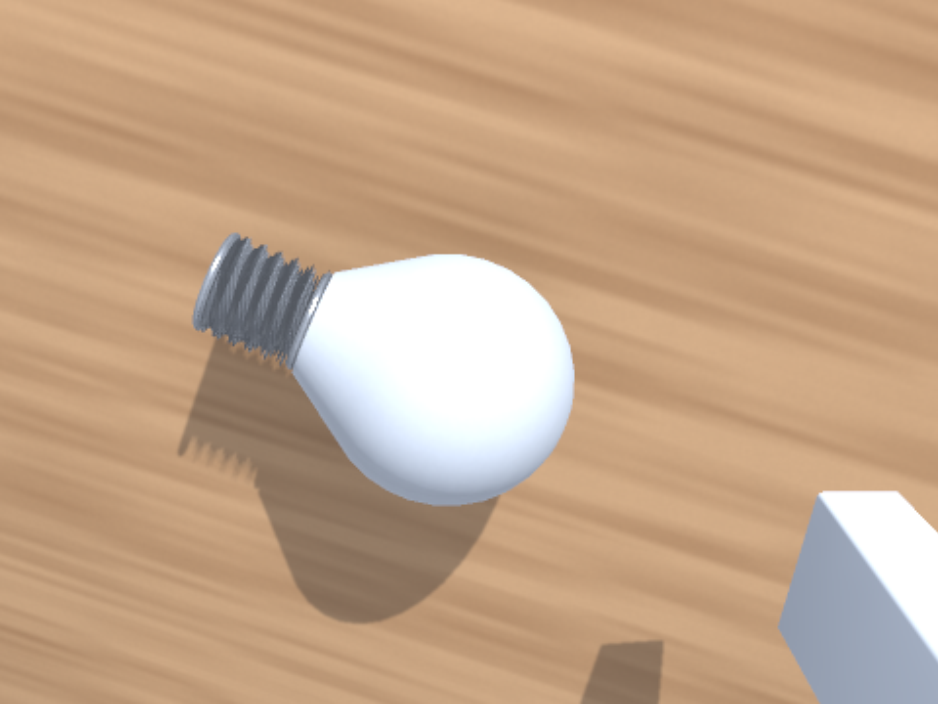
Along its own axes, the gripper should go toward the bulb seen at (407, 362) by 1 cm to the right and 2 cm up.
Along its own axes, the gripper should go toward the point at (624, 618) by 4 cm to the right and 4 cm down.
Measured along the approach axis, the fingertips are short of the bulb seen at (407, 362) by 1 cm.
